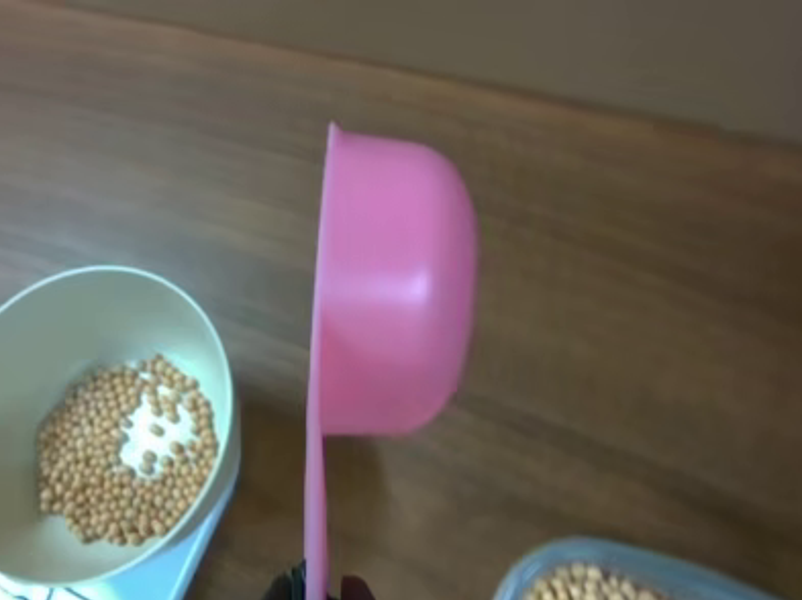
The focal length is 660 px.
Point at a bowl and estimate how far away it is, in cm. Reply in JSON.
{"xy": [103, 315], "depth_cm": 38.7}
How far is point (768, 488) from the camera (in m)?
0.351
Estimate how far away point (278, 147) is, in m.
0.492
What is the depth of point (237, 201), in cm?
48.3
